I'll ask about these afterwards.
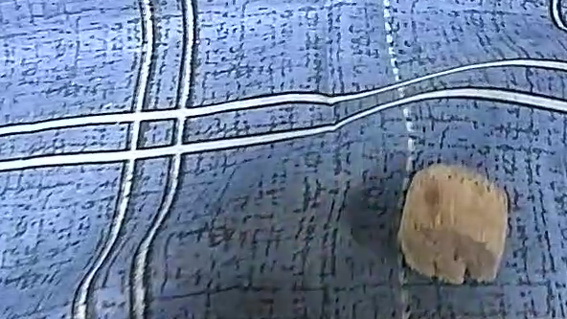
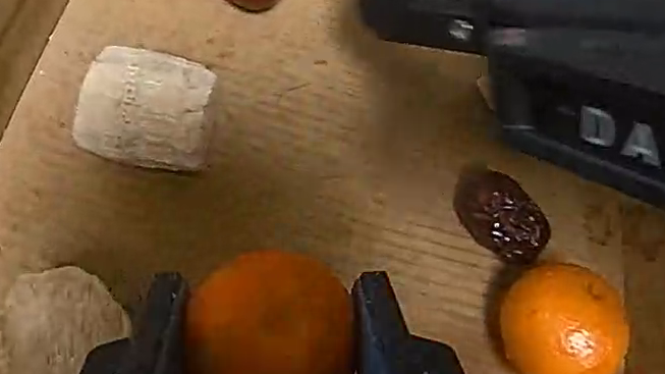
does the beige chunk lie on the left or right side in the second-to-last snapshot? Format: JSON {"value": "right"}
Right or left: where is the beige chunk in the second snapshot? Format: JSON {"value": "left"}
